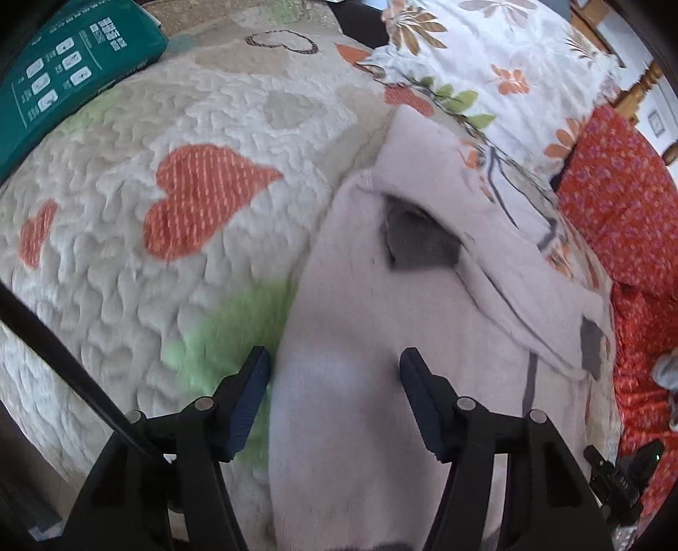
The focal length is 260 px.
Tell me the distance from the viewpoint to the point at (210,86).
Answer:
Approx. 0.166 m
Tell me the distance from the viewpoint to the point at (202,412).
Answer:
Approx. 0.067 m
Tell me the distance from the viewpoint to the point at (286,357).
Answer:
Approx. 0.116 m
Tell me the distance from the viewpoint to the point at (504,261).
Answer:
Approx. 0.223 m
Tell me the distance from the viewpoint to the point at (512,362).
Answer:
Approx. 0.181 m
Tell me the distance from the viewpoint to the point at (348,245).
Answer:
Approx. 0.158 m
